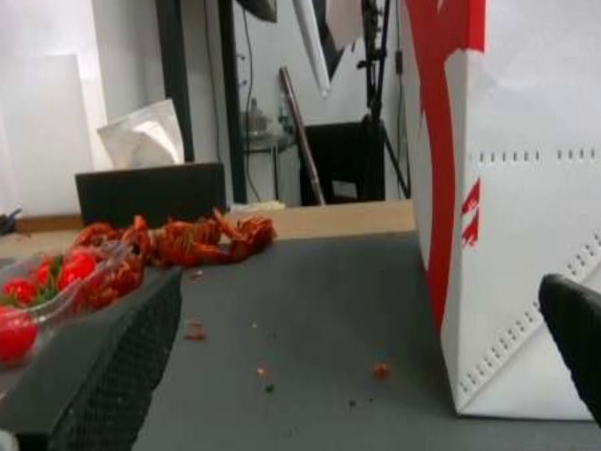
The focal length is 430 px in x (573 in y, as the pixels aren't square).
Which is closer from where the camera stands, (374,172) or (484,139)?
(484,139)

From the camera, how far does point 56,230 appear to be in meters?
0.829

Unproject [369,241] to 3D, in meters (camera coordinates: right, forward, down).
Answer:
(0.092, 0.568, 0.016)

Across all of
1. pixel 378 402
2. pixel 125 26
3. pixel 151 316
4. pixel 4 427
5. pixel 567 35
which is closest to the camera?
pixel 4 427

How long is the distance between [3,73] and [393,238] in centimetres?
76.1

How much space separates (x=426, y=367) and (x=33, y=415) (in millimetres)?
244

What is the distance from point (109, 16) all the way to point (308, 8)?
1.835 ft

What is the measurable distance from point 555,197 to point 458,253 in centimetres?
4.7

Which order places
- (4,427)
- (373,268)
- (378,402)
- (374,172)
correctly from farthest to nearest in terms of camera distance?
(374,172) > (373,268) > (378,402) > (4,427)

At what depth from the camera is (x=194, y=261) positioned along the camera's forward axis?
0.531 metres

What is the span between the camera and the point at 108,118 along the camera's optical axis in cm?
86.8

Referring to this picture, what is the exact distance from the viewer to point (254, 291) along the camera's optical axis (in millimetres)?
442

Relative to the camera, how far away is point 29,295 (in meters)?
0.388

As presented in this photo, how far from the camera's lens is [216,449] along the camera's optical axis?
0.749 ft

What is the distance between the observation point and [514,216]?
7.83 inches

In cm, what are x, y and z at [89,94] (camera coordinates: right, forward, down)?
(-39.1, 83.2, -18.1)

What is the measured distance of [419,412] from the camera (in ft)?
0.784

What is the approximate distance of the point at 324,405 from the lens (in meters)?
0.255

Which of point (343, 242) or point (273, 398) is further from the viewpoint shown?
point (343, 242)

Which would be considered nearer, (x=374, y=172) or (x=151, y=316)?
(x=151, y=316)

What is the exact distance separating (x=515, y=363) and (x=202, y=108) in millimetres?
1037

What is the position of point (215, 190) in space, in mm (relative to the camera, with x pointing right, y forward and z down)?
(-149, 771, -45)

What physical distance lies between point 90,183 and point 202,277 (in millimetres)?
345
